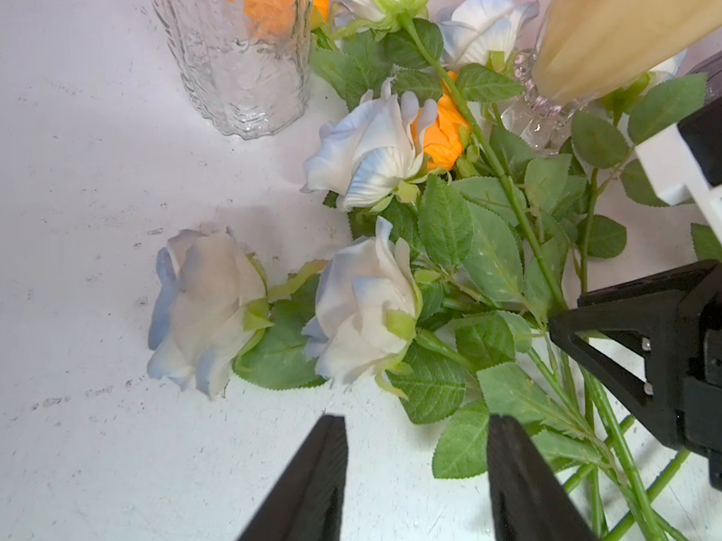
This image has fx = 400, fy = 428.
Suppose a straight sweep across the picture passes the white-blue rose located at x=482, y=26 and then the white rose located at x=210, y=278. Does it end on the right or left side?
Options: left | right
Answer: left
Would pushing the white rose located at x=210, y=278 toward the gripper mean moving it leftward in the camera's view?
Options: yes | no
Answer: no
If you read the image row by row starting at the top edge, which of the white rose located at x=210, y=278 or the white-blue rose located at x=482, y=26 comes up first?
Options: the white rose | the white-blue rose
Answer: the white-blue rose
Viewing this photo on a small screen that starts at the top and scrolls down, which of the white-blue rose located at x=482, y=26 or the white rose located at x=210, y=278 comes into view last?
Options: the white rose | the white-blue rose
Answer: the white rose
If you ran a tape measure from the lens to each object, which of the white rose located at x=210, y=278 or the white-blue rose located at x=482, y=26 would give the smaller reading?
Options: the white rose | the white-blue rose
Answer: the white rose
Considering only the white rose located at x=210, y=278 and the white-blue rose located at x=482, y=26, is the white rose located at x=210, y=278 in the background or the foreground?
Options: the foreground | the background
Answer: the foreground
